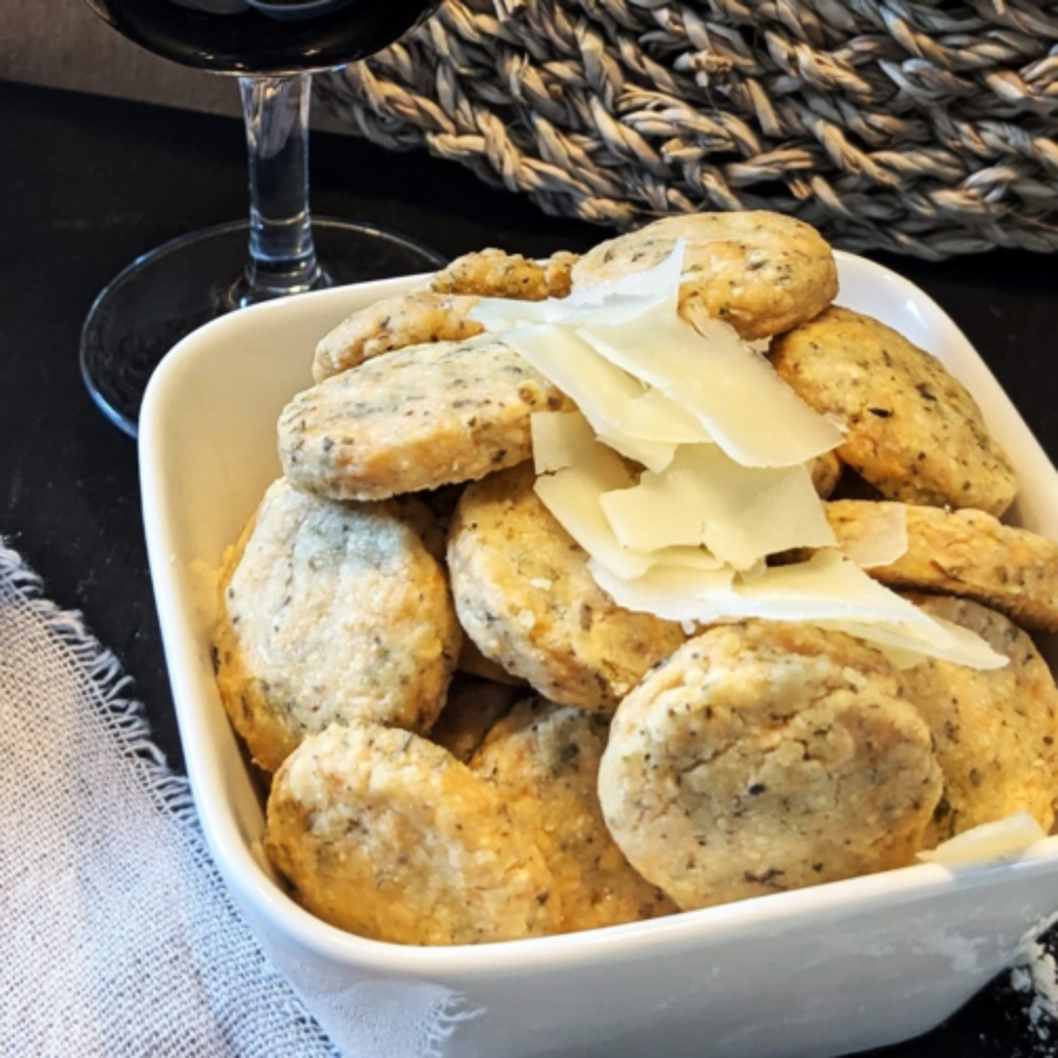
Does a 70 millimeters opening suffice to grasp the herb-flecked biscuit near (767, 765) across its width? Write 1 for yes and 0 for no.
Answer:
1
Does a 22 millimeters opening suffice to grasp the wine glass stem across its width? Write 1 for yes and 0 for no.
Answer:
1
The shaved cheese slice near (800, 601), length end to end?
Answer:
Roughly 53 millimeters.
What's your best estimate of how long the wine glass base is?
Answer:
It measures roughly 69 millimeters.
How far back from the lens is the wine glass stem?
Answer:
Somewhere near 395 millimeters.
